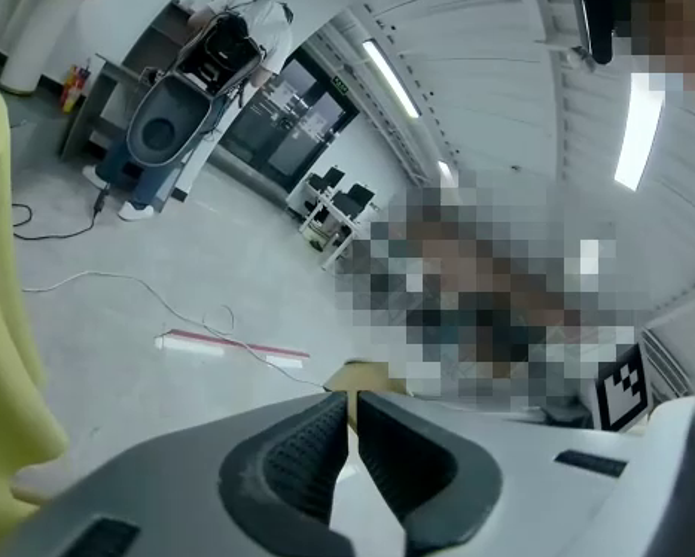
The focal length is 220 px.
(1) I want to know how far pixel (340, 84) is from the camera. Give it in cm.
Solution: About 314.8cm.
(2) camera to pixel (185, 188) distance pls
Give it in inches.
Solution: That's 63.5in.
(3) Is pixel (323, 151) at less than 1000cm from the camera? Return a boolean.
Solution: True
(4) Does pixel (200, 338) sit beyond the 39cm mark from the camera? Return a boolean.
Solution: True
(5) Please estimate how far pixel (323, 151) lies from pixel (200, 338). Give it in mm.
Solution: I'd say 4302mm.
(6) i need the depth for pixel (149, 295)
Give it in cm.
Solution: 82.5cm or so.
